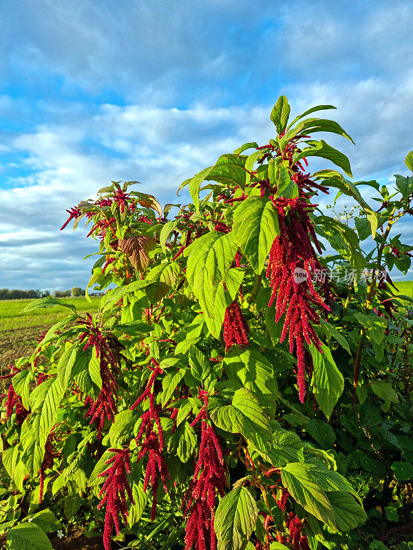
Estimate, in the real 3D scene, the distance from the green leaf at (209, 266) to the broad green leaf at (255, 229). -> About 4.5 inches apart.
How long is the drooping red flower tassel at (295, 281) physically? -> Roughly 14.6 inches.
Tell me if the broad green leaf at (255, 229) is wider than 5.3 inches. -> No
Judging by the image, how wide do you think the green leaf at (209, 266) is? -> I'd say 3.1 inches.
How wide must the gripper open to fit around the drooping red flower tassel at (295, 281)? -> My estimate is 3.7 inches.
